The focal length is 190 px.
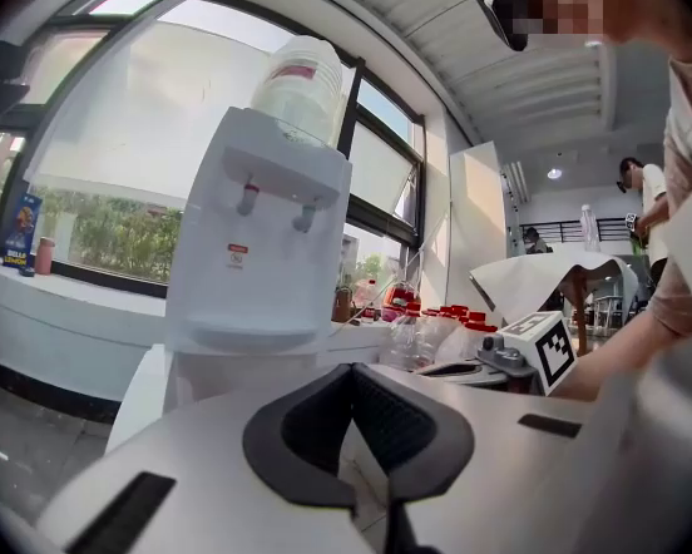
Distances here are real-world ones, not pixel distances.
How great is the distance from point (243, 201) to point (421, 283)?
4.779ft

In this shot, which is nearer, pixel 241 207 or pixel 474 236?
pixel 241 207

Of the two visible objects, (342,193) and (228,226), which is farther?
(342,193)

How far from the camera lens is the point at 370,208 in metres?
1.20

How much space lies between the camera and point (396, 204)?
1.51 m

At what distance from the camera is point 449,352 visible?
569mm

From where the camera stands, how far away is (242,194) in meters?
0.30

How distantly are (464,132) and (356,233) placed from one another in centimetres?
216.4

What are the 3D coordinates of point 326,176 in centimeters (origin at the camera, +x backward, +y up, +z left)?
(-36.2, 20.9, 4.1)

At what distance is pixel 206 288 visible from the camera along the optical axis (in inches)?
10.50

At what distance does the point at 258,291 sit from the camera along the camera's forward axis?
32.5 centimetres

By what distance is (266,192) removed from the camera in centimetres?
32.4

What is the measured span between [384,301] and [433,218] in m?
0.87

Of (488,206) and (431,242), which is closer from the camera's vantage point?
(488,206)

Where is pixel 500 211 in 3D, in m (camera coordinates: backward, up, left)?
(-1.033, 0.451, -1.057)

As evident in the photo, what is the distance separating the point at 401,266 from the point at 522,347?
155.5 cm

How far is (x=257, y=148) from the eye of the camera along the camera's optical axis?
279 millimetres

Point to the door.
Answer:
(141, 397)
